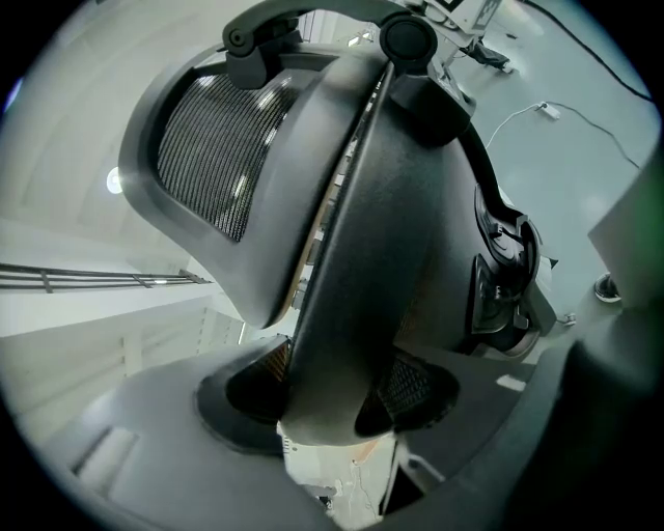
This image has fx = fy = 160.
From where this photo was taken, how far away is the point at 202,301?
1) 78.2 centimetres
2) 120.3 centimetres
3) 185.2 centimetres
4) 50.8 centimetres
3)

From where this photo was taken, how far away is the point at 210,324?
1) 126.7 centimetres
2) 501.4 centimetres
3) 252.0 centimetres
3)

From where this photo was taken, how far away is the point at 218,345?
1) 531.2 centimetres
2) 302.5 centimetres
2)

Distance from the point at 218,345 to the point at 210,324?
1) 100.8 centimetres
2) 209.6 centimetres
1)

